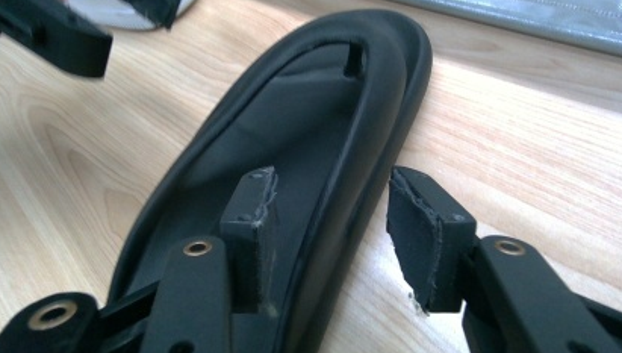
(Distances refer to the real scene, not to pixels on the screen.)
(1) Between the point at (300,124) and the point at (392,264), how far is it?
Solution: About 9.1 cm, straight-line.
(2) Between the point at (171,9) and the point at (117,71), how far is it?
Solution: About 15.6 cm, straight-line.
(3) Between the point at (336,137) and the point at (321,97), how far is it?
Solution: About 2.8 cm, straight-line.
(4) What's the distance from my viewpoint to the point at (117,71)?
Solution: Roughly 28.1 cm from the viewpoint.
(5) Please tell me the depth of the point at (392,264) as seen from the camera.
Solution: Estimated at 15.2 cm.
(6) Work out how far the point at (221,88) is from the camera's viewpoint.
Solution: Its depth is about 24.1 cm.
